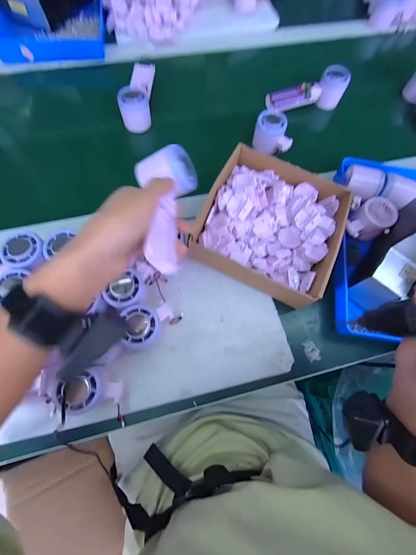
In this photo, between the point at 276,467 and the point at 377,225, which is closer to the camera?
the point at 276,467

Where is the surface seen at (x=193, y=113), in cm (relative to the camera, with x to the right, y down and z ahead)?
(-4.5, -51.5, 81.1)

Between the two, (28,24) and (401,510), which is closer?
(401,510)

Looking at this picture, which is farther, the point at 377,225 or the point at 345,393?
the point at 345,393

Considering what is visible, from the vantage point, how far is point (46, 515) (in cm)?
40.5

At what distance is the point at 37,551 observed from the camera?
1.254ft

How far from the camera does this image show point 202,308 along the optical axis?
408mm

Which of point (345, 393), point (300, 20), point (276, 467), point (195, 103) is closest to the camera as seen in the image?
point (276, 467)

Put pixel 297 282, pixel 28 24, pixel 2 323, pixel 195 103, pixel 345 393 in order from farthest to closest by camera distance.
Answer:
pixel 195 103
pixel 28 24
pixel 345 393
pixel 297 282
pixel 2 323

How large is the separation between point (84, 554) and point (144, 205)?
21.18 inches

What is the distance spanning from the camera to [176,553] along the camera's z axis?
8.99 inches

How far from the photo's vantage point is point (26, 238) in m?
0.362

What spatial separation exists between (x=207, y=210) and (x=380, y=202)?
0.277m

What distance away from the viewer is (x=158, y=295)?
39.3cm

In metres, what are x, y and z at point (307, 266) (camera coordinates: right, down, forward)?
(0.156, -0.017, 0.406)

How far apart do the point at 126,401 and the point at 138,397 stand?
0.054 ft

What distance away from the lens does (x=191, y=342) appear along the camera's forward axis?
39.4 cm

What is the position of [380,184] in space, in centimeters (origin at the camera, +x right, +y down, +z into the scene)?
(28.4, -15.3, 42.7)

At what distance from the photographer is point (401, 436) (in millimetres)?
244

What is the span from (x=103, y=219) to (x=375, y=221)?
40.0cm

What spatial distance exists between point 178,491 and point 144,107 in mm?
637

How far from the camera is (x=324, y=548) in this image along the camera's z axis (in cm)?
21.9

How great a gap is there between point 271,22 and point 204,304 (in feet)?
2.351
